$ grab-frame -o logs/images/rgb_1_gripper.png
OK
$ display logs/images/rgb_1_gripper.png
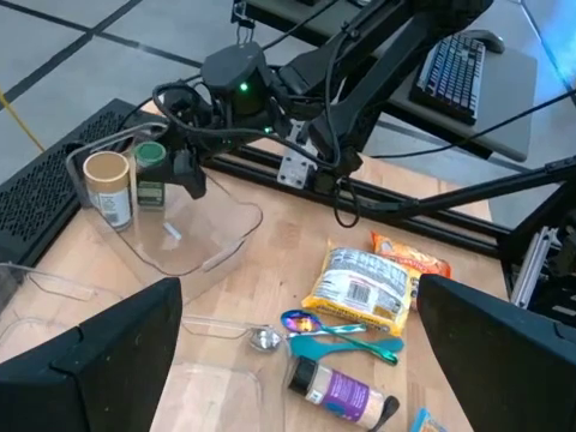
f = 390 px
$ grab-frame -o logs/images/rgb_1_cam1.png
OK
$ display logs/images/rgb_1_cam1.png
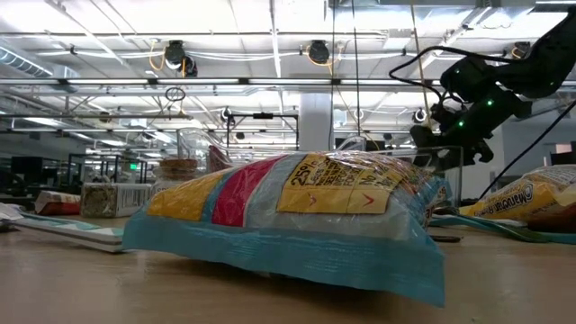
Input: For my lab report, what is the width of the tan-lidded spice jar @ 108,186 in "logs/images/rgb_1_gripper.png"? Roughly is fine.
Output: 6 cm
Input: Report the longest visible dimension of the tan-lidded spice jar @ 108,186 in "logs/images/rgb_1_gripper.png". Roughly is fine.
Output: 10 cm
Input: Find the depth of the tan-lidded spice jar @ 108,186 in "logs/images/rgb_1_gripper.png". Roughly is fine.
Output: 51 cm
